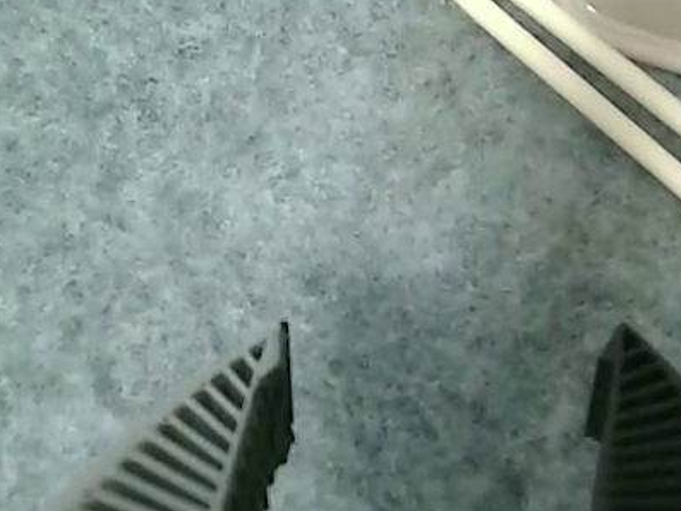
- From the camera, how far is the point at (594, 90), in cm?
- It's 17.2 cm away.
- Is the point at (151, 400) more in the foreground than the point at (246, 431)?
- nope
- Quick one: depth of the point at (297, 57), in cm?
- Its depth is about 17.3 cm.
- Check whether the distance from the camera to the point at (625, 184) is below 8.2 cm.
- nope
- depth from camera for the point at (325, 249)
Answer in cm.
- The point at (325, 249) sits about 16.5 cm away.
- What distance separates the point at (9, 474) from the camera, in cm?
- 15.6 cm from the camera.
